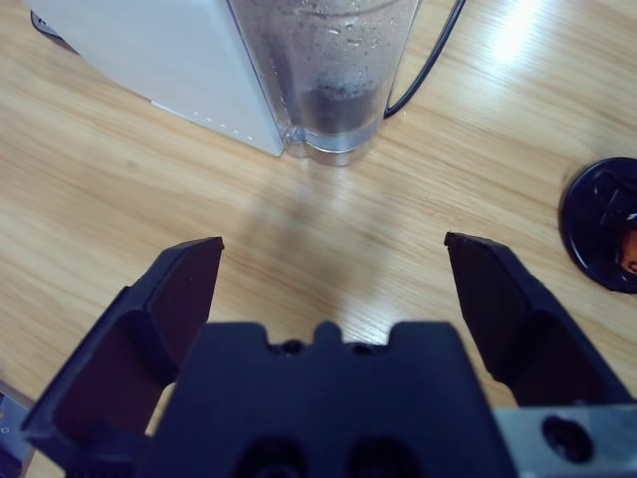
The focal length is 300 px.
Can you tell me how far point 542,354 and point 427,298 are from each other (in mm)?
165

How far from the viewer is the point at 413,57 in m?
0.257

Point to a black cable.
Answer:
(430,60)

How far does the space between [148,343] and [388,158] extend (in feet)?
0.733

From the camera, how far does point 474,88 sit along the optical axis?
0.830ft

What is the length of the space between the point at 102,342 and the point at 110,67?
0.254m

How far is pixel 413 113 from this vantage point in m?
0.252

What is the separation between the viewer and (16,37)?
271mm

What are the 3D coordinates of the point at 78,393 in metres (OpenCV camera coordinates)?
(-0.048, 0.027, 0.055)

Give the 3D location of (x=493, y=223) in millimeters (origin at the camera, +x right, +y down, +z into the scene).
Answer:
(136, -24, 241)

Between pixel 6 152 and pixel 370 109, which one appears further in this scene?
pixel 6 152

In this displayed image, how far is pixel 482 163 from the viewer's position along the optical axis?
24.6cm

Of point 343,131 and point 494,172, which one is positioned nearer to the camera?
point 343,131

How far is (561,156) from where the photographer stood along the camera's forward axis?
0.245 metres

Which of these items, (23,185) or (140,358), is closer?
(140,358)

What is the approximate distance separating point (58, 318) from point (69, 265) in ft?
0.145

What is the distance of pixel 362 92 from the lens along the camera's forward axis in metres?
0.157

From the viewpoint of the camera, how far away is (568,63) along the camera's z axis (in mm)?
253
